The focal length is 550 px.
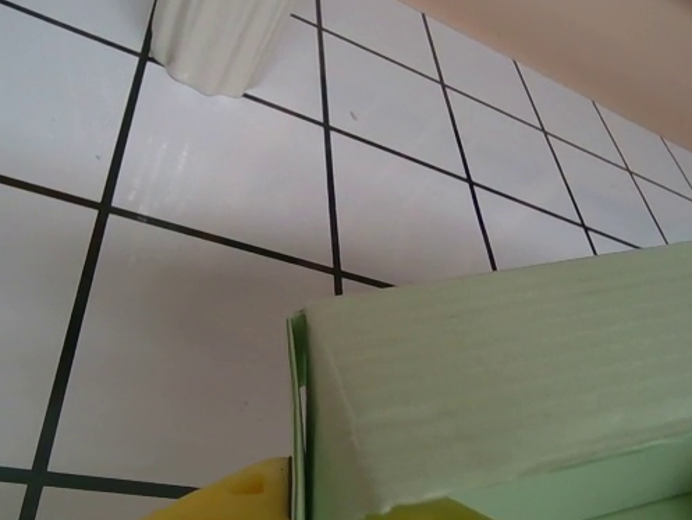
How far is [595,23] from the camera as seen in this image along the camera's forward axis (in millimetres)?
530

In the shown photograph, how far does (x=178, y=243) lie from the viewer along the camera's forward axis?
21.0cm

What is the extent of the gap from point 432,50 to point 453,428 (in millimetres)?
414

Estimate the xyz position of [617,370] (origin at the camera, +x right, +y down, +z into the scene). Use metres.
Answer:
(0.035, 0.014, 0.073)

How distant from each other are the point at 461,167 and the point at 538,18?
0.254m

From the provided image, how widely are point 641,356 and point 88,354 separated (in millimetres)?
153

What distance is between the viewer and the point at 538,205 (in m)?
0.374

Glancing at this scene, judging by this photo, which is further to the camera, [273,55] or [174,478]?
[273,55]

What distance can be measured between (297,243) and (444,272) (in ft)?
0.272

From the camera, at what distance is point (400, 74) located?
38.4 cm

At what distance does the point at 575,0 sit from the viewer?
0.512 meters

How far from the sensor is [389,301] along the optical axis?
8.4 cm

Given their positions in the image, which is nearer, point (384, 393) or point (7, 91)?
point (384, 393)

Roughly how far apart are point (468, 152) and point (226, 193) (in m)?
0.189

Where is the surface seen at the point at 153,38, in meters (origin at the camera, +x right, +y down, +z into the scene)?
(-0.092, -0.106, 0.262)

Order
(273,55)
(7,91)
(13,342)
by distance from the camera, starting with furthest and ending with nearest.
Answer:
(273,55), (7,91), (13,342)

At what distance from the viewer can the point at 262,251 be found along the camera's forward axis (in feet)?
0.753

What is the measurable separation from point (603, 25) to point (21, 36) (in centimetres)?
49.7

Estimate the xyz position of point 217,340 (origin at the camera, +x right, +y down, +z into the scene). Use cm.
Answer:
(-4.6, 2.9, 19.4)

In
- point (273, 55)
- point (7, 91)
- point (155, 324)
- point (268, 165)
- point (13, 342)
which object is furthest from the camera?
point (273, 55)

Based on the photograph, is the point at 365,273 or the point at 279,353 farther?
the point at 365,273

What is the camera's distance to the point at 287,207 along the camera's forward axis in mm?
253

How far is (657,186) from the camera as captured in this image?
1.663 feet
